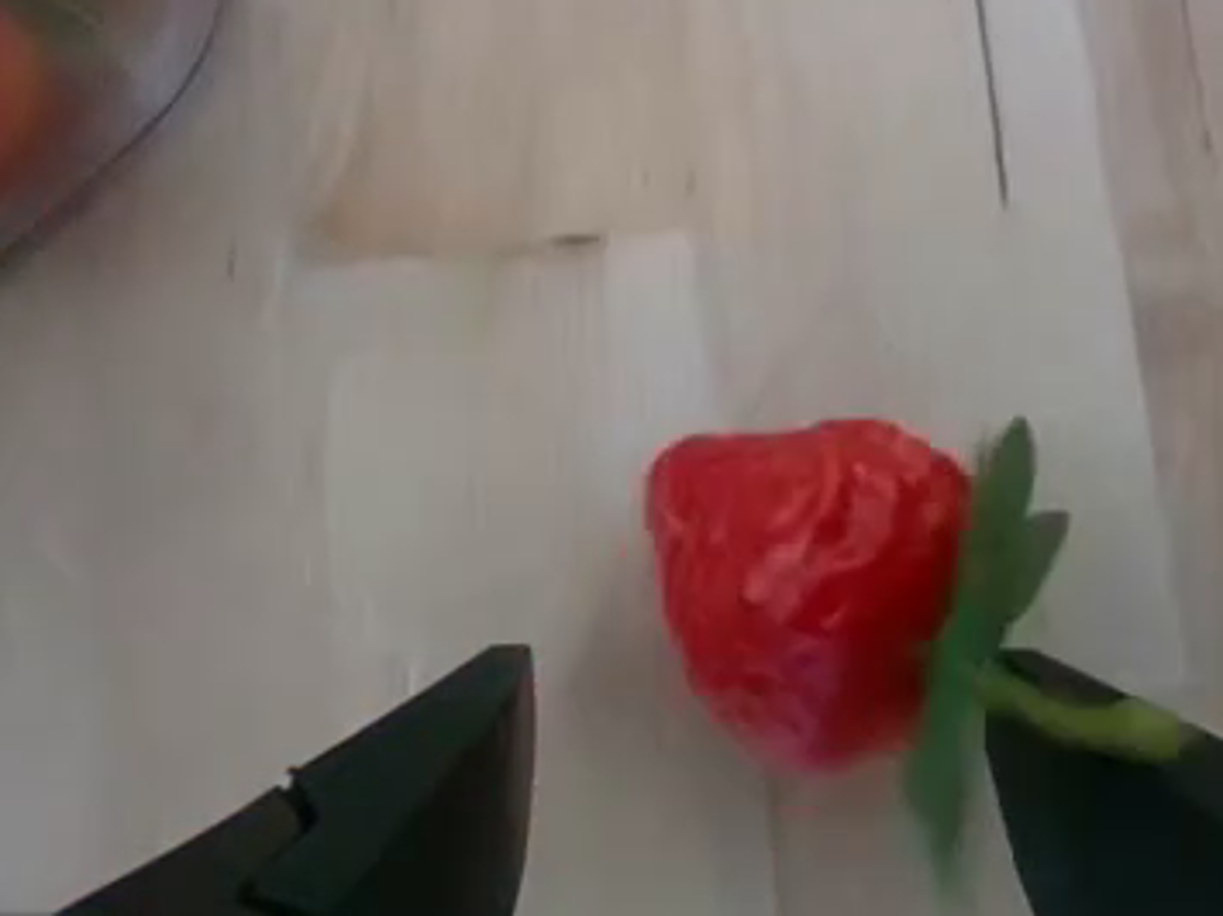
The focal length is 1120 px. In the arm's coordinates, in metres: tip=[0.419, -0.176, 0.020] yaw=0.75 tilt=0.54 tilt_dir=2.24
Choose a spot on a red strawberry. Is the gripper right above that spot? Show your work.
Red strawberry: at (811, 587)
Going straight down, the gripper lands at: (767, 694)
Error right in the image ≈ 0.002 m
Error up in the image ≈ 0.009 m
Image right, in the arm's axes = (cos(yaw), sin(yaw)) = (cos(0.75), sin(0.75)) = (0.732, 0.682)
Image up, in the arm's axes = (-sin(yaw), cos(yaw)) = (-0.682, 0.732)
Move = error right × image right + error up × image up = 0.002 × (0.732, 0.682) + 0.009 × (-0.682, 0.732) = (-0.005, 0.008) m
Goal = tip + move = (0.419, -0.176) + (-0.005, 0.008) = (0.414, -0.168) m
Distance to move = √((-0.005)² + 0.008²) = 0.009 m
Lined up (within 0.02 m)? 0.009 < 0.02, so yes
